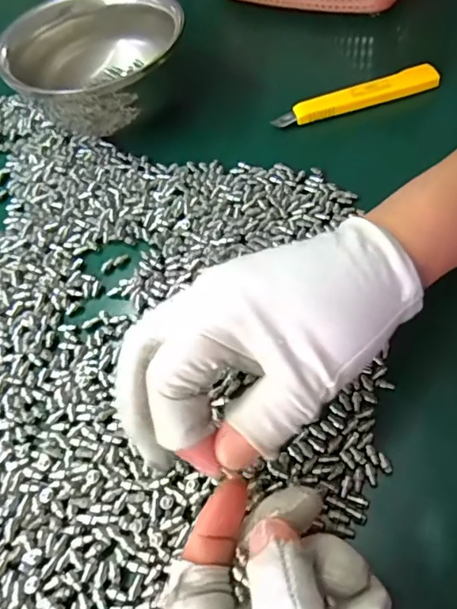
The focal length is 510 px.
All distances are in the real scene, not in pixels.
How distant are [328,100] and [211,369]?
0.259m

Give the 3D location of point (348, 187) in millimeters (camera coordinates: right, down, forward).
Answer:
(101, -97, 406)

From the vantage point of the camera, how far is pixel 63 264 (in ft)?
1.141

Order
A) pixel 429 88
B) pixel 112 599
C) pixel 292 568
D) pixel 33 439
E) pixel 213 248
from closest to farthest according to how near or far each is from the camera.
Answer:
pixel 292 568 < pixel 112 599 < pixel 33 439 < pixel 213 248 < pixel 429 88

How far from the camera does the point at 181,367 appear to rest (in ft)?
0.629

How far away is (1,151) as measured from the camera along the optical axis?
42.6 cm

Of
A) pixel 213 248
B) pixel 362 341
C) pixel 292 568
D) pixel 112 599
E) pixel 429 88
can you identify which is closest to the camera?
pixel 292 568

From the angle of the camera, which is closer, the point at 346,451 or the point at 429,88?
the point at 346,451

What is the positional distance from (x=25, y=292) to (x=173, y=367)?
7.06 inches

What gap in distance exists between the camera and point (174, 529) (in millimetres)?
247

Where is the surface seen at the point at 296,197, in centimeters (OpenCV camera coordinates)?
(4.8, -7.1, 33.5)

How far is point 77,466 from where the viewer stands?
0.900 feet

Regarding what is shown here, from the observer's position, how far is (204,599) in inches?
7.48

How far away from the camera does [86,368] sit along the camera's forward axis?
30.3 cm

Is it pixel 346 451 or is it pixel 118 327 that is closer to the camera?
pixel 346 451

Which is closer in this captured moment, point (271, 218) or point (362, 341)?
point (362, 341)

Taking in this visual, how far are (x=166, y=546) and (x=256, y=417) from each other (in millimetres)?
93

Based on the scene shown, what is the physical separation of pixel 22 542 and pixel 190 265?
16.1cm

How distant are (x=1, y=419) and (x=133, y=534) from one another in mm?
100

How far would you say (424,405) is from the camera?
252 millimetres

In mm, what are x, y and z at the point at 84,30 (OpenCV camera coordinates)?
(-99, -201, 396)

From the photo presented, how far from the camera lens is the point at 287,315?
19.2 centimetres

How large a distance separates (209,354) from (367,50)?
0.361 m
